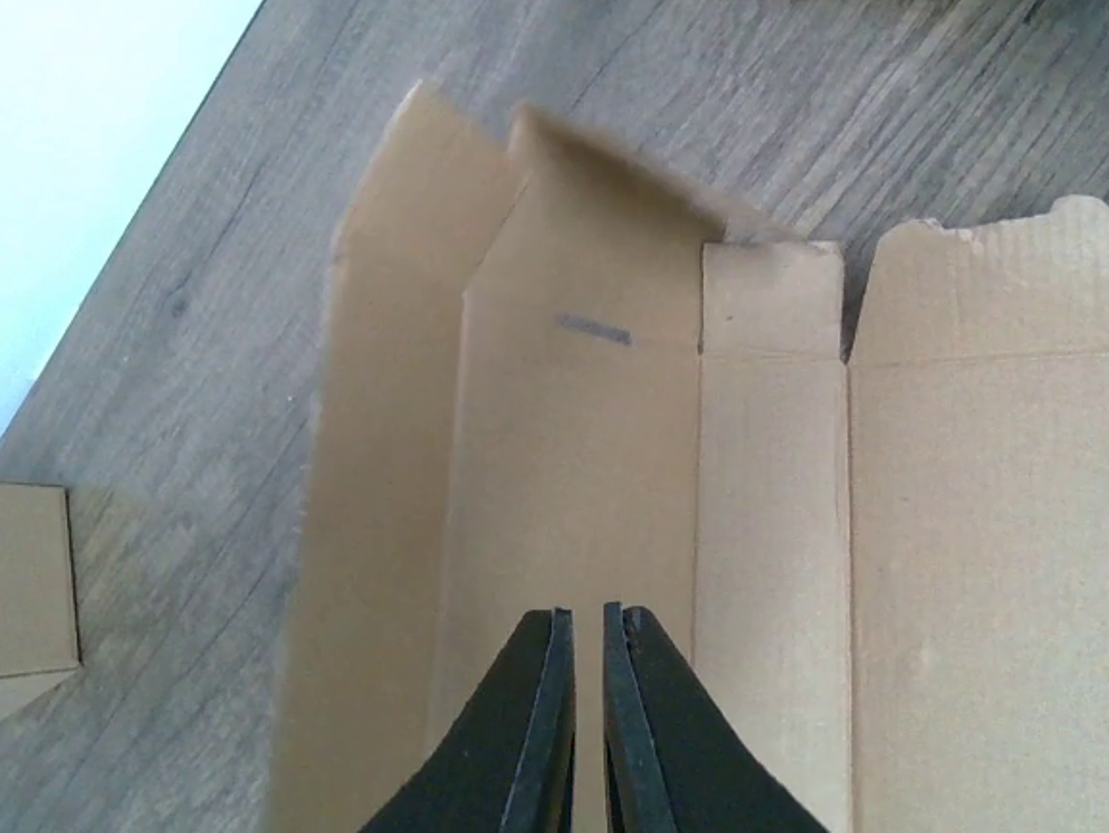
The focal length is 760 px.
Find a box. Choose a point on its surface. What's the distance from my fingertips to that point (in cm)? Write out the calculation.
Where the fingertips would meet: at (589, 652), depth ≈ 9.5 cm
Box: at (20, 622), depth ≈ 39.4 cm
Ahead = object depth − fingertip depth = 39.4 − 9.5 = 29.9 cm
Right of the fingertips ≈ -29.9 cm
Down from the fingertips ≈ 9.5 cm
Distance = √(ahead² + right² + down²) = √(29.9² + (-29.9)² + 9.5²) = 43.3 cm
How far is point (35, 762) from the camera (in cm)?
41.3
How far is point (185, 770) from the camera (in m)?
0.36
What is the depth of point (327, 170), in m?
0.40
